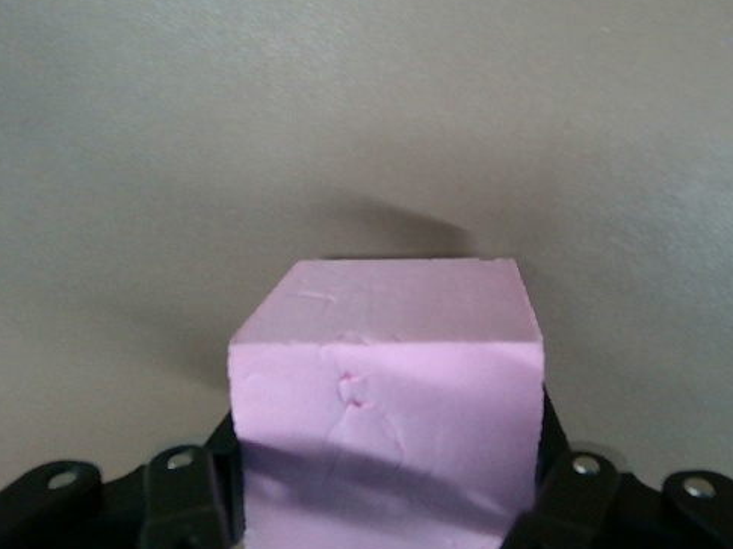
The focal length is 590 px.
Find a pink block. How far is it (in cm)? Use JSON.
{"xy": [386, 377], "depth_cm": 11.5}
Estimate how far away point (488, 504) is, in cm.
12.2
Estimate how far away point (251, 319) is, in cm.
12.6
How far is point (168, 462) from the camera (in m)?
0.112
